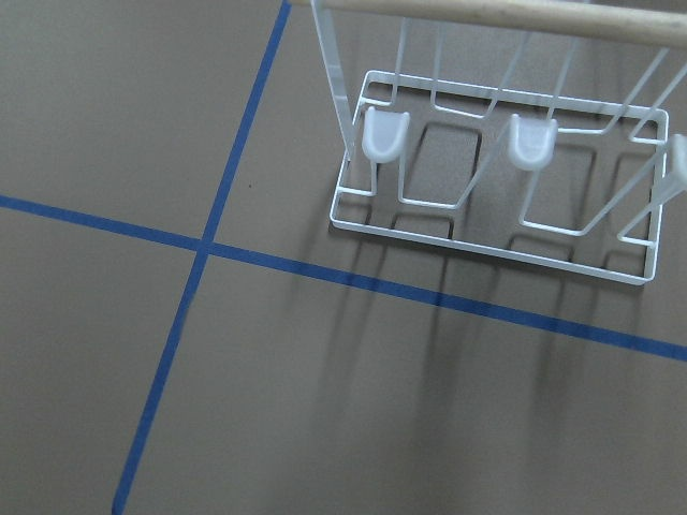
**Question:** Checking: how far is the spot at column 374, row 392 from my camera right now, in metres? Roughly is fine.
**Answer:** The spot at column 374, row 392 sits 0.35 metres from the camera.

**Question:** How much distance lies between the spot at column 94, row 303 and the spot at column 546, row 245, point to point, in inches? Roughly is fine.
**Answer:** The estimated distance from the spot at column 546, row 245 to the spot at column 94, row 303 is 14 inches.

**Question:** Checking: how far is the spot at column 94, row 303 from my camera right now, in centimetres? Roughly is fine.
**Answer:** The depth of the spot at column 94, row 303 is 39 centimetres.

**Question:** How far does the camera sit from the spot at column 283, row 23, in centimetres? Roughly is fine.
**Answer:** The spot at column 283, row 23 is at a depth of 44 centimetres.

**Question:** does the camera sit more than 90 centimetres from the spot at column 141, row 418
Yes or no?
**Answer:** no

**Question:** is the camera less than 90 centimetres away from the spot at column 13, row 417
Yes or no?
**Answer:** yes

